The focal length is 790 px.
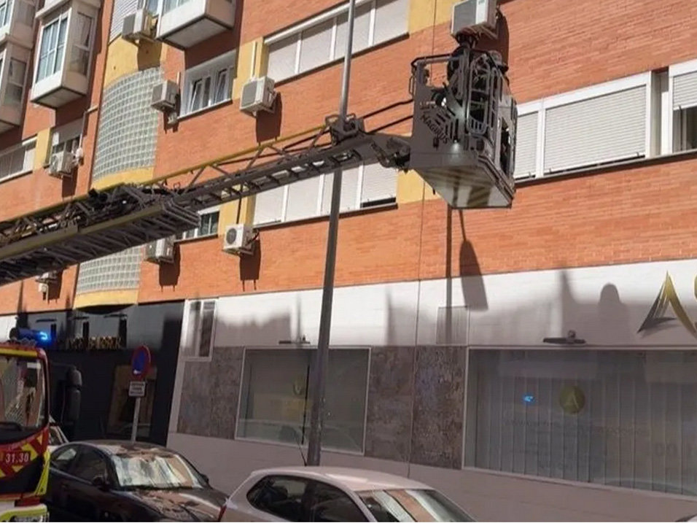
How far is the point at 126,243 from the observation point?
10906mm

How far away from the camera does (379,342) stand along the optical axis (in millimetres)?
13297

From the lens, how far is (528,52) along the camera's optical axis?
495 inches

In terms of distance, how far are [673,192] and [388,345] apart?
16.6 feet

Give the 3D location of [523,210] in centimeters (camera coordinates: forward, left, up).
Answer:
(1202, -266, 77)

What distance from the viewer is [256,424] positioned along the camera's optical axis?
1521 centimetres

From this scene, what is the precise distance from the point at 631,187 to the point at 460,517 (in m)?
5.85

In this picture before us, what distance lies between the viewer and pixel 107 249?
11136 mm

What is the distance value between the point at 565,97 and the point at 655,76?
1.34 meters

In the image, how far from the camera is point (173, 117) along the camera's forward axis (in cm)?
1943

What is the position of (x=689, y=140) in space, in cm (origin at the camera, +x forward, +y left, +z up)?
(1067, -458, 163)

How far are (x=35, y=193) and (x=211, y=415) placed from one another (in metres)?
12.2

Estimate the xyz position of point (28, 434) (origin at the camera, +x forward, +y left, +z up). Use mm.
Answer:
(8098, 3297, -1782)

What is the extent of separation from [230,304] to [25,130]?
556 inches

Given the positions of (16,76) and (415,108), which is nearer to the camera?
(415,108)

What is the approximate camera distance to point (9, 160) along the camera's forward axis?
27023mm

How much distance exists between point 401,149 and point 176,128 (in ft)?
37.3

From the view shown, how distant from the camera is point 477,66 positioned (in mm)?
8761

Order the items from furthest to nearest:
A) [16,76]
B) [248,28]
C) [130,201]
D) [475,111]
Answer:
[16,76] > [248,28] > [130,201] > [475,111]

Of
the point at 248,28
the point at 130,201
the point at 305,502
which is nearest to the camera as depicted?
the point at 305,502

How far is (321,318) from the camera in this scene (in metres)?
12.1

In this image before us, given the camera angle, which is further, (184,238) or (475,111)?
(184,238)

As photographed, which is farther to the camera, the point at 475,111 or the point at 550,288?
the point at 550,288
